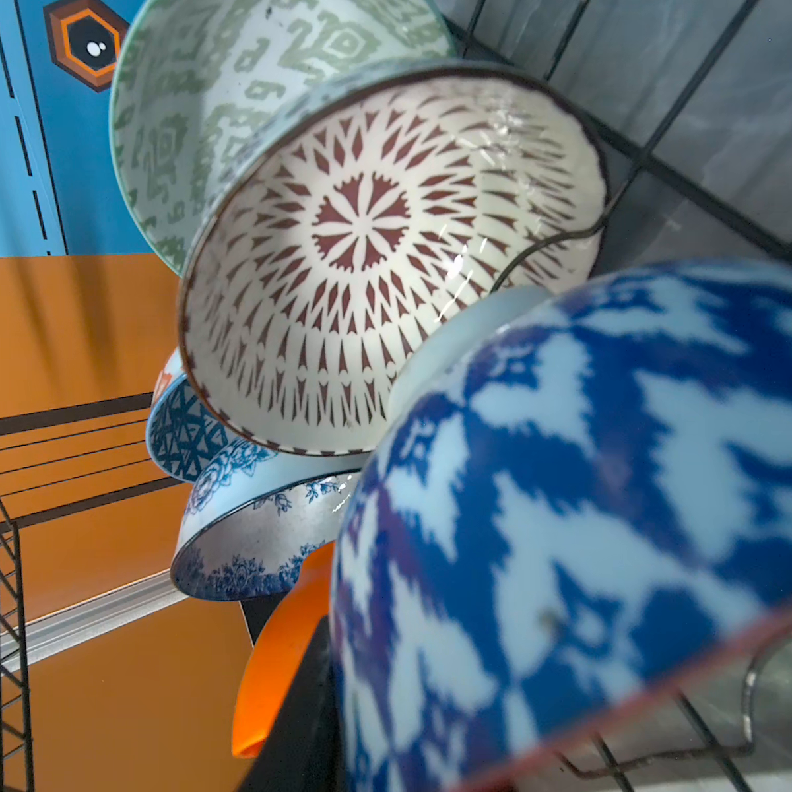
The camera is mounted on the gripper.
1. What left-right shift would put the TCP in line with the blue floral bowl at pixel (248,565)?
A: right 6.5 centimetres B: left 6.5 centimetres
B
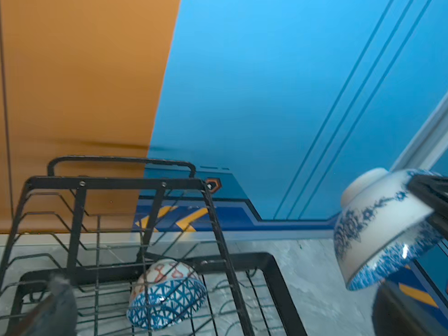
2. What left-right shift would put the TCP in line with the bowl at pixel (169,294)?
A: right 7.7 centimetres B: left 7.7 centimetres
B
